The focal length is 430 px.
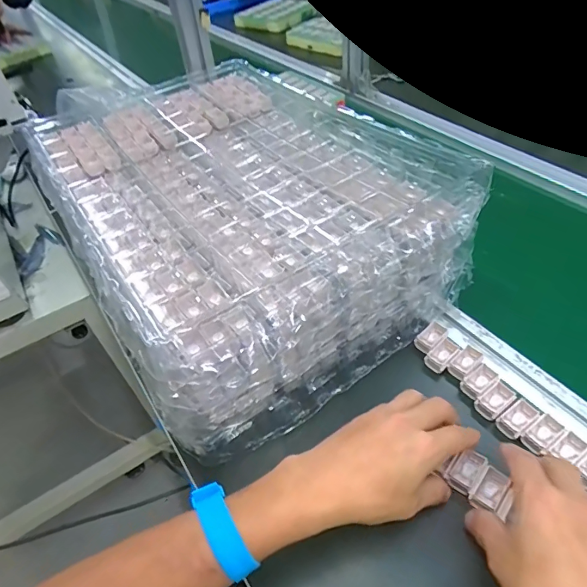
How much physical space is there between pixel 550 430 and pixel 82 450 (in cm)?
113.8

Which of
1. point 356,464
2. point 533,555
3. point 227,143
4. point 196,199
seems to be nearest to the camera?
point 533,555

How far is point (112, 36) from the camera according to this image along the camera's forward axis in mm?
2412

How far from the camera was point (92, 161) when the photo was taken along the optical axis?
544 mm

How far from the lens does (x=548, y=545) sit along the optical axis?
25.3 cm

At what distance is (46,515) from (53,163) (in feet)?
2.777

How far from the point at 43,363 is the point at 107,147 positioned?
3.471 feet

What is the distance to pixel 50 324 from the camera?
27.05 inches

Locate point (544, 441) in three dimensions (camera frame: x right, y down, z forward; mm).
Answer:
(223, 131, 384)

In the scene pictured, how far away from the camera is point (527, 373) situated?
43.7 centimetres

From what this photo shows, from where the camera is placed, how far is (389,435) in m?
0.320

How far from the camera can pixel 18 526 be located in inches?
37.61

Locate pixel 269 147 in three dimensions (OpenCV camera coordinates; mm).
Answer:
(-31, -188, 557)

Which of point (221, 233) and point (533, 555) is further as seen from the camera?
point (221, 233)

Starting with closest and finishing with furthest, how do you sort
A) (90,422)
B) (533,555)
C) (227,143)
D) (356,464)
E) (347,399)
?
(533,555), (356,464), (347,399), (227,143), (90,422)

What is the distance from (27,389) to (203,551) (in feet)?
4.445

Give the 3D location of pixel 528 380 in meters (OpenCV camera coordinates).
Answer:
(0.233, 0.086, 0.428)

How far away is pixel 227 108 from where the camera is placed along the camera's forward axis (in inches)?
24.04

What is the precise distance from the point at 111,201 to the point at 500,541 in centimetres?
49.2

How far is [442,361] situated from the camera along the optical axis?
44.7 cm

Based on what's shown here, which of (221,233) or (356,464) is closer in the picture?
(356,464)

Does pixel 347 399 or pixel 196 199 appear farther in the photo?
pixel 196 199

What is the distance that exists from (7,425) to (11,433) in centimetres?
3.1
